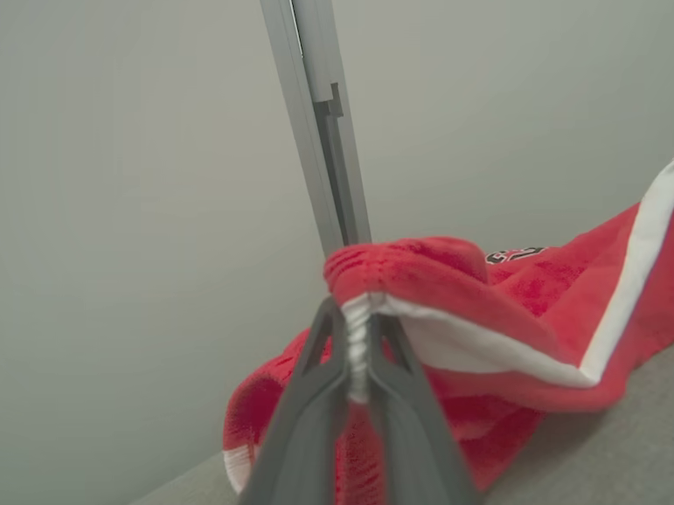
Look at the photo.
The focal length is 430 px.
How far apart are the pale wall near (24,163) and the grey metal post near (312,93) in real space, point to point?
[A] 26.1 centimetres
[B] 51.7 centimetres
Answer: [A] 26.1 centimetres
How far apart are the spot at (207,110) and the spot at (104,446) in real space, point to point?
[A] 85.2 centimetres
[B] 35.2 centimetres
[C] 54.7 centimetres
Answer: [B] 35.2 centimetres
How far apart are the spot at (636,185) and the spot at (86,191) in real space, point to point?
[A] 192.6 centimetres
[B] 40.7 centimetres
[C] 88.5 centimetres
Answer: [C] 88.5 centimetres
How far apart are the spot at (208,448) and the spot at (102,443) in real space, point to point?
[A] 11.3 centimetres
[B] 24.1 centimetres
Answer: [A] 11.3 centimetres
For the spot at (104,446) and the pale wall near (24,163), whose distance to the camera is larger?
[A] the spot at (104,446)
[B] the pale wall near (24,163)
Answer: [A] the spot at (104,446)
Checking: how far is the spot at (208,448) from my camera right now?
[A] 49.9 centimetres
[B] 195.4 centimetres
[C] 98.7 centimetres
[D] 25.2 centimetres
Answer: [A] 49.9 centimetres
